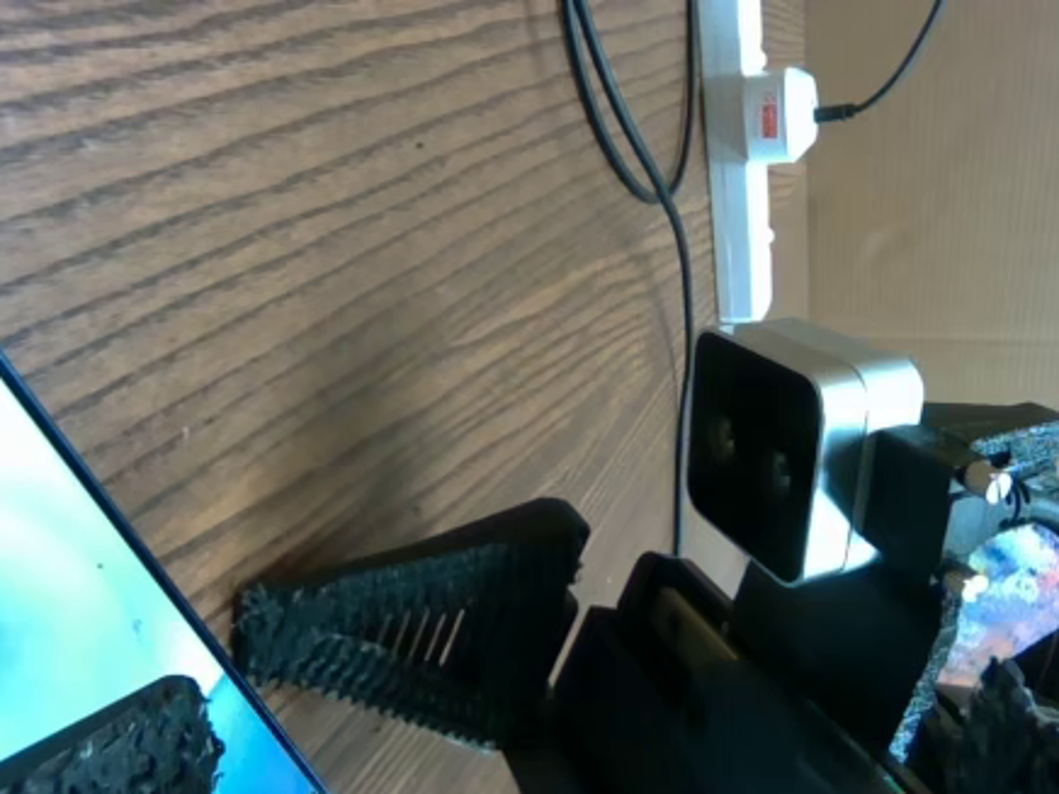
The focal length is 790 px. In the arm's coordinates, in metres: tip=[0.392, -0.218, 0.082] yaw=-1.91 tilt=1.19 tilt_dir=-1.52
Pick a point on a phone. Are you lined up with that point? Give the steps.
Phone: at (10, 622)
Where the gripper would land if it went straight down: (115, 619)
Error right in the image ≈ -0.016 m
Error up in the image ≈ 0.004 m
Image right, in the arm's axes = (cos(yaw), sin(yaw)) = (cos(-1.91), sin(-1.91)) = (-0.333, -0.943)
Image up, in the arm's axes = (-sin(yaw), cos(yaw)) = (0.943, -0.333)
Move = error right · image right + error up · image up = -0.016 · (-0.333, -0.943) + 0.004 · (0.943, -0.333) = (0.009, 0.014) m
Target = tip + move = (0.392, -0.218) + (0.009, 0.014) = (0.401, -0.204) m
Distance to move = √(0.009² + 0.014²) = 0.017 m
Lined up (within 0.02 m)? 0.017 < 0.02, so yes
